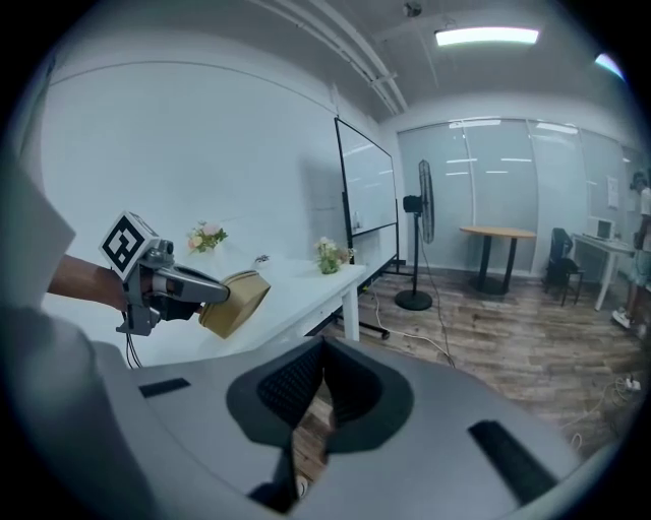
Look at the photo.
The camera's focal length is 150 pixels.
What is the distance between point x=376, y=206 and point x=245, y=364, measured point to point?
A) 13 in
B) 62 in
C) 29 in
D) 133 in
=> B
Judging from the image, how far is point x=217, y=160 from the container at x=236, y=301?
A) 17 in
B) 34 in
=> B
I'd like to know the distance between point x=370, y=214 and point x=377, y=134.
A) 78 in
B) 41 in
=> A
depth of the container at x=236, y=301
A) 16 in
B) 4 in
C) 8 in
D) 2 in
=> C
From this vantage point, how far off is point x=376, y=206?
A) 56 in
B) 30 in
C) 16 in
D) 103 in
=> A
